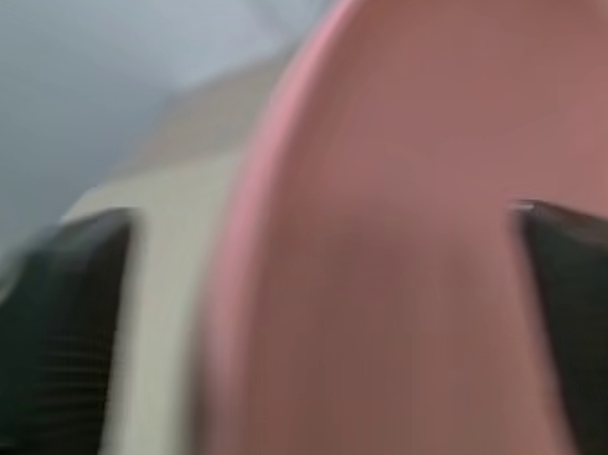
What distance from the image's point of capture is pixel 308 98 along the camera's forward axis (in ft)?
0.297

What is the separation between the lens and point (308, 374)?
84mm

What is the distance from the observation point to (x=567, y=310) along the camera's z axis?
3.55 inches

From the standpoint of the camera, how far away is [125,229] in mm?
91

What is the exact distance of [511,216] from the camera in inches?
4.00

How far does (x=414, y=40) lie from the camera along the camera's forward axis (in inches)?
4.52

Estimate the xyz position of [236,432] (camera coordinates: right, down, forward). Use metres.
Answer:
(-0.007, 0.022, 0.076)

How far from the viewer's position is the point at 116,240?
0.088 m

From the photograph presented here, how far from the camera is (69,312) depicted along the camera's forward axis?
7.4 centimetres

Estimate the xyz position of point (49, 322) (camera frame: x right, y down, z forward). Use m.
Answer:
(-0.026, 0.010, 0.071)

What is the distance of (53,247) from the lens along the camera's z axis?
0.082 meters
